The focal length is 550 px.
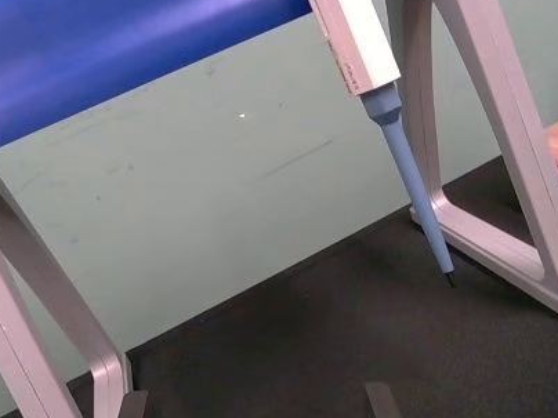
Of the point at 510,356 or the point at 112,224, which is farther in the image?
the point at 112,224

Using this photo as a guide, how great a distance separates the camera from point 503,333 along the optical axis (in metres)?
0.301

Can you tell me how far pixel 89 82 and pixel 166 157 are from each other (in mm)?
401

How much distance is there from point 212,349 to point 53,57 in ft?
0.735

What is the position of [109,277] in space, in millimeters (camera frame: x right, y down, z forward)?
(-216, 88, 686)

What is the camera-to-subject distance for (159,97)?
2.068 ft

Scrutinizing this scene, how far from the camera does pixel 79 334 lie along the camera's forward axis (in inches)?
13.93

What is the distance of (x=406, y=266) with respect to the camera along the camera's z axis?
0.379 meters

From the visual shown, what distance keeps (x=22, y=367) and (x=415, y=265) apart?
0.249 meters

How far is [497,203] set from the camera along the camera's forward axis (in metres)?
0.395

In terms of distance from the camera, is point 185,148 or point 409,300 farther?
point 185,148

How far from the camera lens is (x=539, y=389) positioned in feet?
0.863

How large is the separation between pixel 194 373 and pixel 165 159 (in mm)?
343

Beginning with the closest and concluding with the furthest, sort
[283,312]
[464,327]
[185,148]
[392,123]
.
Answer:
[392,123] → [464,327] → [283,312] → [185,148]

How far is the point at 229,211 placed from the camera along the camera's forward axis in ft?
2.298

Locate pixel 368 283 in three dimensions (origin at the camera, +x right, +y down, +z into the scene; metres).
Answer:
(0.060, 0.050, 0.378)

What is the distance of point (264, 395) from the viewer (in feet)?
1.077

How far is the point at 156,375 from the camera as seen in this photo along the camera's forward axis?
37.7 centimetres

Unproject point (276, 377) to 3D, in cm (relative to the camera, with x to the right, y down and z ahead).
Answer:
(-0.2, 10.3, 33.7)

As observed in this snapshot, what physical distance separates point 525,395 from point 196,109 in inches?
19.09

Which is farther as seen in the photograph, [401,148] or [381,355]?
[381,355]

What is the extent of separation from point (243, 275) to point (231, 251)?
0.130ft

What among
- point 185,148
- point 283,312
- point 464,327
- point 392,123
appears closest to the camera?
point 392,123
